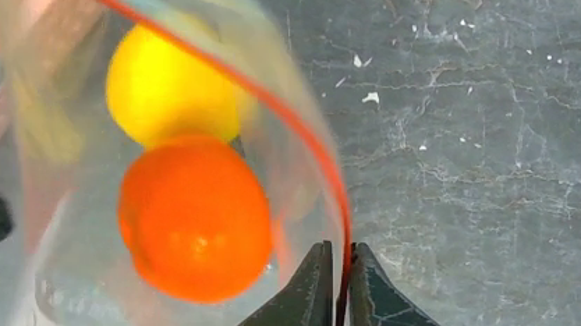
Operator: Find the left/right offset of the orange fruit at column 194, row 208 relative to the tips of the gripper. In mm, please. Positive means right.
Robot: -62
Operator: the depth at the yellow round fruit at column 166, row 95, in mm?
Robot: 261
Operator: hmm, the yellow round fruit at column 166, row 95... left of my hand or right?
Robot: left
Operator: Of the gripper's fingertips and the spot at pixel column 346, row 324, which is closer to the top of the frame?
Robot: the gripper's fingertips
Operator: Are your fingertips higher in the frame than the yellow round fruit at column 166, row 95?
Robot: no
